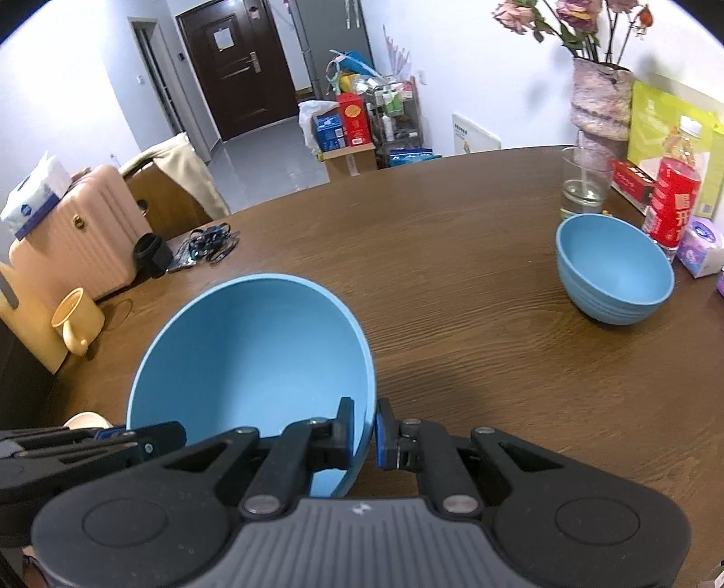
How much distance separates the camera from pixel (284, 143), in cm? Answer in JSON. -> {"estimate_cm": 337.6}
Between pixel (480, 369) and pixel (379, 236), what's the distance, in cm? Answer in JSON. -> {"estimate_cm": 26.7}
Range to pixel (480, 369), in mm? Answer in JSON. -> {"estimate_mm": 326}
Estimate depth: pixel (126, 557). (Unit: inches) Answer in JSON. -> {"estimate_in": 1.4}
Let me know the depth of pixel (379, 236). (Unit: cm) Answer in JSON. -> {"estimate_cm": 49.8}
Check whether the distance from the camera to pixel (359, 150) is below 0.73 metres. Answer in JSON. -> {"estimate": false}
